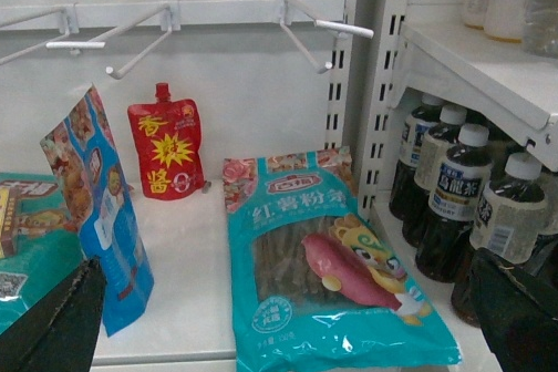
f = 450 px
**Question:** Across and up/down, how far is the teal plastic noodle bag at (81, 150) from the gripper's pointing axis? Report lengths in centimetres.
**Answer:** Go 15.2 centimetres left and 11.0 centimetres down.

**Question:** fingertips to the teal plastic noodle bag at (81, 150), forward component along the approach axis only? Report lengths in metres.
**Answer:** Approximately 0.281 metres.

